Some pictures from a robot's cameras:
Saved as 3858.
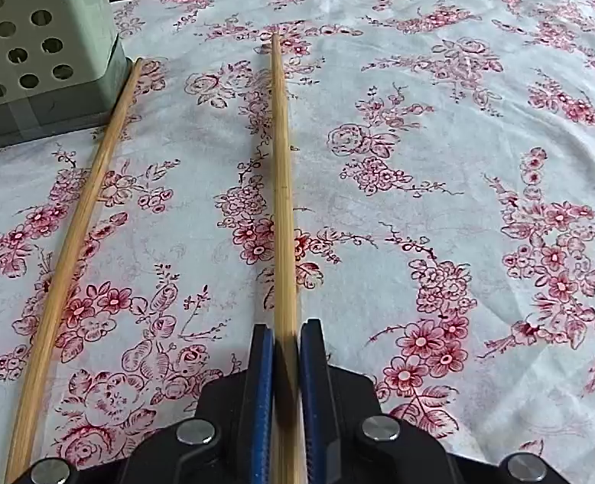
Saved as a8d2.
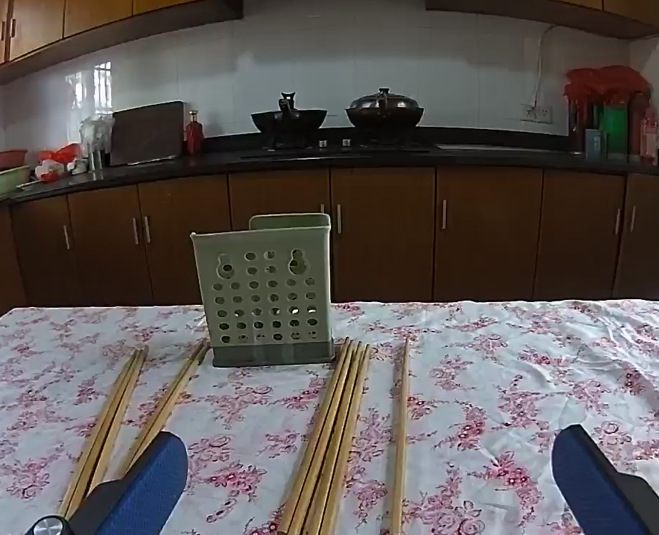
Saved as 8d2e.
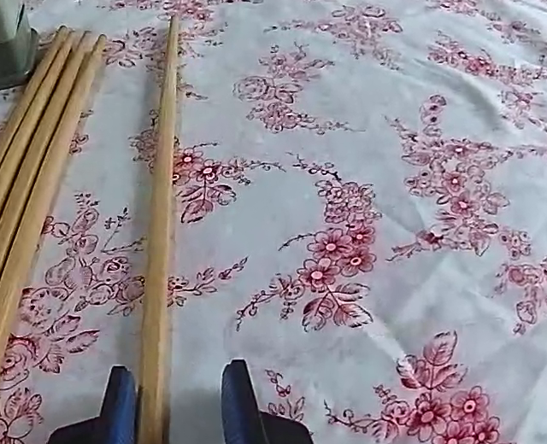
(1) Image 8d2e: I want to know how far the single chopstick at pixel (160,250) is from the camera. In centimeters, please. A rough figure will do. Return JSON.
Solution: {"value_cm": 16}
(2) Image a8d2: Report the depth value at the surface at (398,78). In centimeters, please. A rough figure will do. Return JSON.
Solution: {"value_cm": 200}
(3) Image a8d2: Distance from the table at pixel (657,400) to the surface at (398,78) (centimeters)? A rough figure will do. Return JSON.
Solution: {"value_cm": 198}
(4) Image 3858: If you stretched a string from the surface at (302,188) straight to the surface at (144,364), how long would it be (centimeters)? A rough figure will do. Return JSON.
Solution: {"value_cm": 9}
